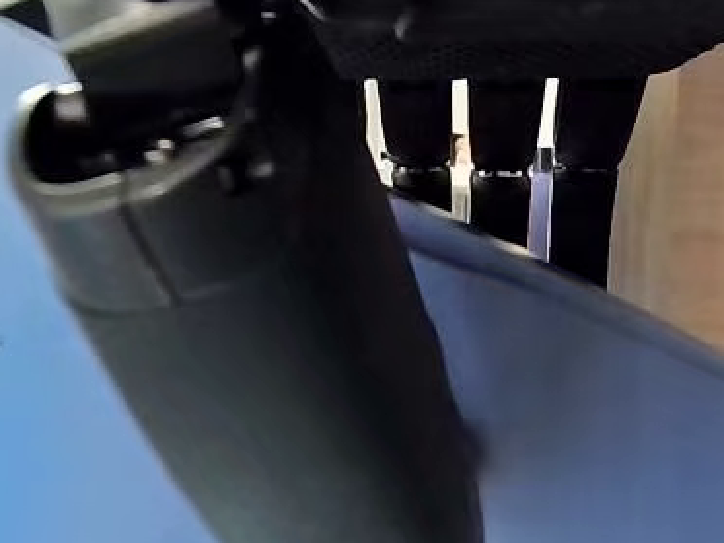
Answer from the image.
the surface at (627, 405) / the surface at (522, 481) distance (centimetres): 2.7
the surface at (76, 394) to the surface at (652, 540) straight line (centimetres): 13.2
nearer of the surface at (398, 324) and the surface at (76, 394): surface at (398, 324)
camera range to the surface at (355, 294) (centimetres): 6.5
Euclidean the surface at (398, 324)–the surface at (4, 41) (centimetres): 11.5
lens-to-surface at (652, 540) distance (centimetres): 12.5
